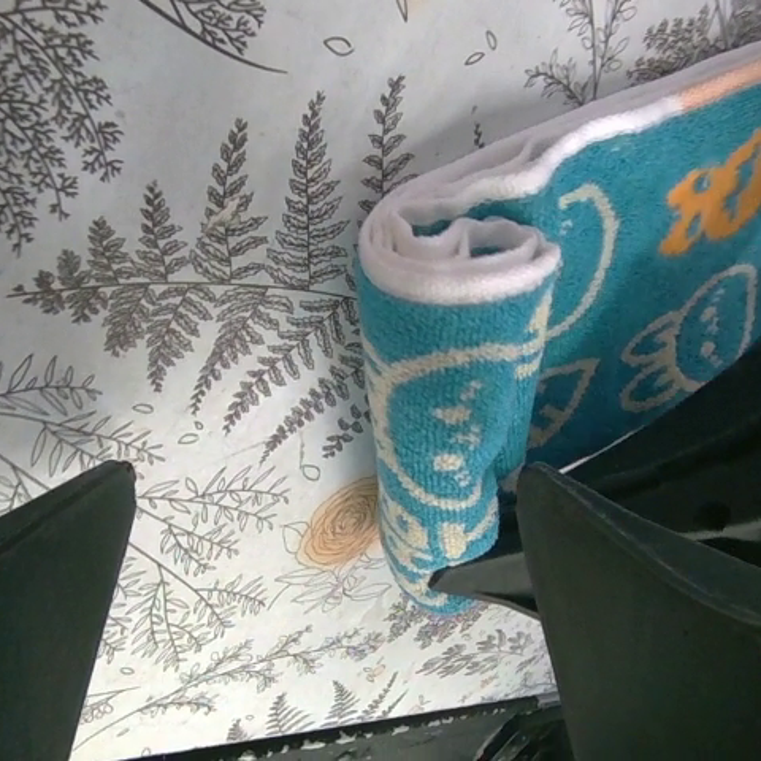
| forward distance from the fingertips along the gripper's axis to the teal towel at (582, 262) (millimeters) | 73 |
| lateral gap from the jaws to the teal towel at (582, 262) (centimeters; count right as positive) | 7.3 |
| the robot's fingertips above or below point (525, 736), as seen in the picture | above |
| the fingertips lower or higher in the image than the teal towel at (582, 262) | lower |
